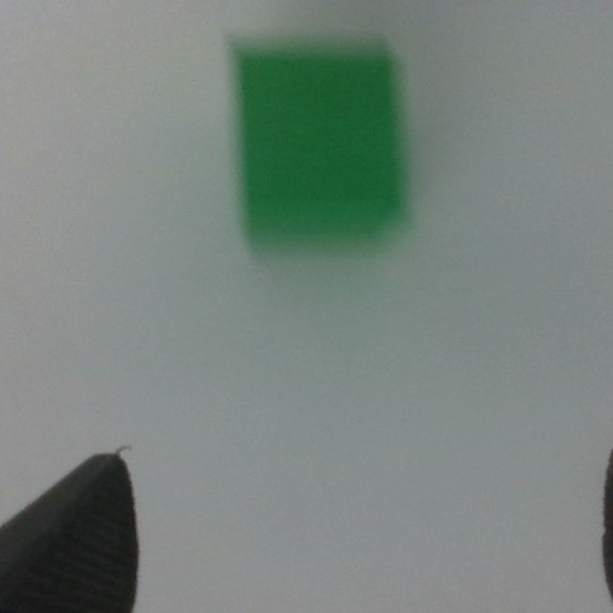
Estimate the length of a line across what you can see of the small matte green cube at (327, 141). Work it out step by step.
Actual size ≈ 4.6 cm
Edges: (243, 145), (397, 138)
Size in pixels = √((397 - 243)² + (145 - 138)²) = 154 px
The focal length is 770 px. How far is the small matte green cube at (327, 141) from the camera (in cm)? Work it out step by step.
Depth = focal length × actual size / size in pixels = 770 × 4.6 / 154 = 23.0 cm
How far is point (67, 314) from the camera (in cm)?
26.5
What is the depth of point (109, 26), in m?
0.274
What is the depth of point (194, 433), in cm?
26.6
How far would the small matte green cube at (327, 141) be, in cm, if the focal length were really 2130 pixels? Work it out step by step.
Depth = focal length × actual size / size in pixels = 2130 × 4.6 / 154 = 63.6 cm
